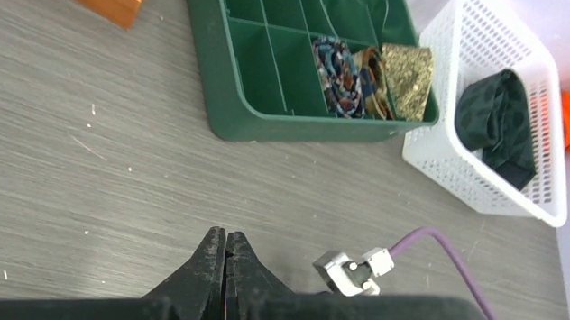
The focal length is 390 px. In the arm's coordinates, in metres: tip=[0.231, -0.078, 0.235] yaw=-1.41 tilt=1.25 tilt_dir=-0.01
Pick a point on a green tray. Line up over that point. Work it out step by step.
Green tray: at (258, 13)
Going straight down, the gripper lands at: (104, 287)
Offset right in the picture ~ 0.117 m
Offset up in the picture ~ 0.290 m
Picture right, in the arm's axes = (cos(yaw), sin(yaw)) = (cos(-1.41), sin(-1.41)) = (0.160, -0.987)
Picture up, in the arm's axes = (-sin(yaw), cos(yaw)) = (0.987, 0.160)
Move = offset right * picture right + offset up * picture up = 0.117 * (0.160, -0.987) + 0.290 * (0.987, 0.160) = (0.305, -0.069) m
Target = tip + move = (0.231, -0.078) + (0.305, -0.069) = (0.536, -0.147) m
Distance to move = sqrt(0.305**2 + (-0.069)**2) = 0.313 m
Lined up before the move (within 0.02 m)? 0.313 >= 0.02, so no
